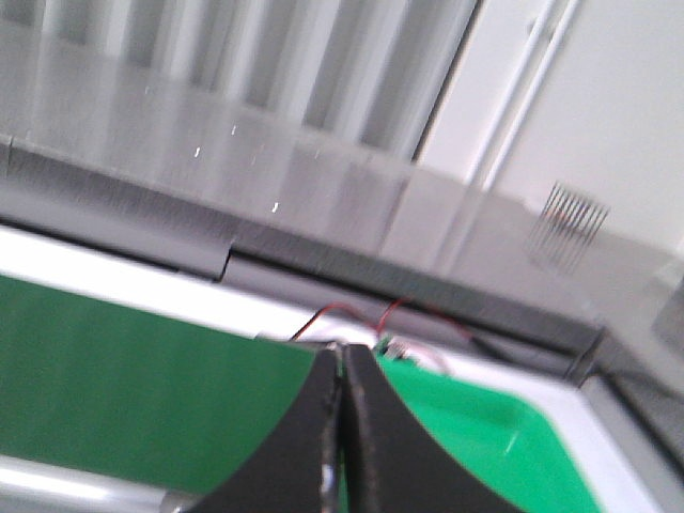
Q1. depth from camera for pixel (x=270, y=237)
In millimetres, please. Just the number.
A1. 562

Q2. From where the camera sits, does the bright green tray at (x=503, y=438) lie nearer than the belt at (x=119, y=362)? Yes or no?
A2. No

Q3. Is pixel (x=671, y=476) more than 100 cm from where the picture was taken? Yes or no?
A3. No

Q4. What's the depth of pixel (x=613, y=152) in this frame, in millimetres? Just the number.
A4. 1202

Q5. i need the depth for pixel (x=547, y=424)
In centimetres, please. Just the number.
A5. 50.5

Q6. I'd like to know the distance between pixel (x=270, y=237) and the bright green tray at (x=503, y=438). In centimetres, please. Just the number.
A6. 30.9

